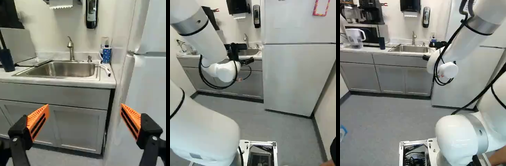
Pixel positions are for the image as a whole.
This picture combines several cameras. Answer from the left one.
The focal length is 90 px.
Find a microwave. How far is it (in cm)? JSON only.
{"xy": [18, 45], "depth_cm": 84.8}
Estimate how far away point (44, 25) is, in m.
0.968
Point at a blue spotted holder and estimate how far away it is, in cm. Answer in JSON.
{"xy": [106, 55], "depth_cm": 84.9}
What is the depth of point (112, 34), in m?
0.871
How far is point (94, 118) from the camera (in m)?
0.654
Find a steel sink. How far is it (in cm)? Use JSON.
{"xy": [67, 70], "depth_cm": 98.5}
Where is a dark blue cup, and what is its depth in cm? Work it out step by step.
Pixel: (5, 59)
Endpoints: (2, 49), (9, 71)
Size in pixels = √((9 − 2)² + (71 − 49)²) = 23 px
Physical size ≈ 16.4 cm
Distance = focal length × physical size ÷ size in pixels = 90 × 16.4 ÷ 23 = 64.2 cm
